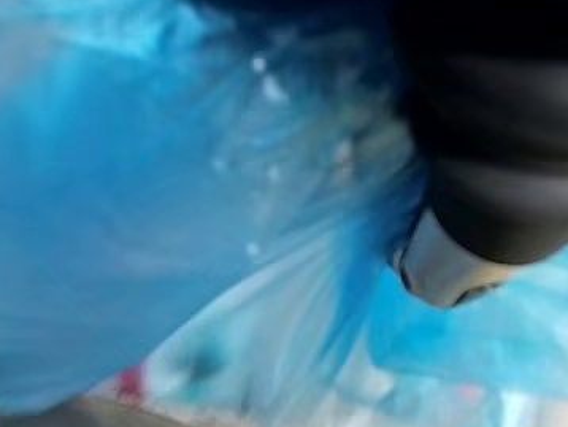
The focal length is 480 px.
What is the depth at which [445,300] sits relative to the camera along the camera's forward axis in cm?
9.4

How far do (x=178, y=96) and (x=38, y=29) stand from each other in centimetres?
2.5

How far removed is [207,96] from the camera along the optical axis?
87 millimetres

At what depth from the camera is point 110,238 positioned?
0.088 metres

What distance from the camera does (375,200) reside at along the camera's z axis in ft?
0.298

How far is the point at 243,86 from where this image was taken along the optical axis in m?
0.085

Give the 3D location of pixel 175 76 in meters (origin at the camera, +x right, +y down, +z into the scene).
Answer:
(-0.018, -0.023, 0.087)

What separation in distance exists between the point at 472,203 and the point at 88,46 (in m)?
0.069

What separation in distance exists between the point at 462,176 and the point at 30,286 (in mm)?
71

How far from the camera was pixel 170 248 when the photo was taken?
89mm

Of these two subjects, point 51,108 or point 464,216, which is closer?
point 464,216

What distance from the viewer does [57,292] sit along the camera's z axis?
85 millimetres

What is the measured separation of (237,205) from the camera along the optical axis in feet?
0.292

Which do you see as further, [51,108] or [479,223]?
[51,108]

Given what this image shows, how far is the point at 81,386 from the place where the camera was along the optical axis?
0.286 ft

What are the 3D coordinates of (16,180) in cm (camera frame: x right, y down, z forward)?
(-4.2, -0.5, 8.6)

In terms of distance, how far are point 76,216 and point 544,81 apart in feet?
0.242

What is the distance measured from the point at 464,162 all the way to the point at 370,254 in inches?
1.17

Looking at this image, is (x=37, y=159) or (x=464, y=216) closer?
(x=464, y=216)

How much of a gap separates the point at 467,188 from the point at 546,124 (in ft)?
0.047

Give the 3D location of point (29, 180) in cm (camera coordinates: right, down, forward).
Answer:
(-4.1, -0.5, 8.6)
